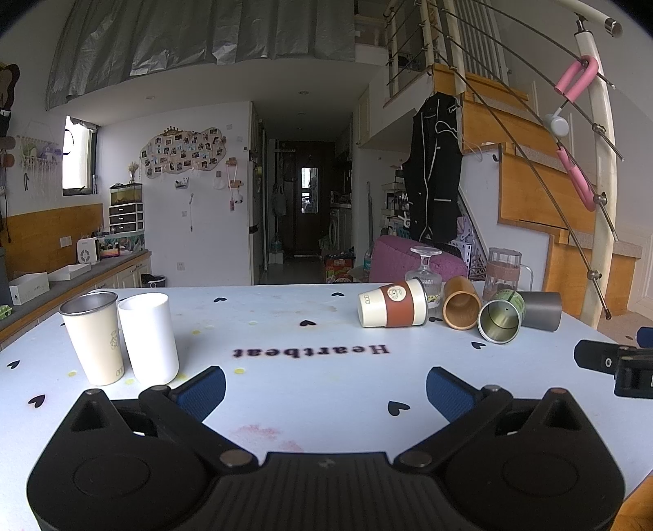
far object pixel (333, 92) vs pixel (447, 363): Pixel (333, 92)
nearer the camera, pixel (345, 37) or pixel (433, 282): Pixel (433, 282)
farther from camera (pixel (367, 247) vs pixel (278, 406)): Pixel (367, 247)
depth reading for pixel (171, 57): 1.30 m
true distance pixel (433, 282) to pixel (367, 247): 2.34 m
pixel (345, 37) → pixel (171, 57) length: 1.14 m
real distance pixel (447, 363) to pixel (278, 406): 0.22 m
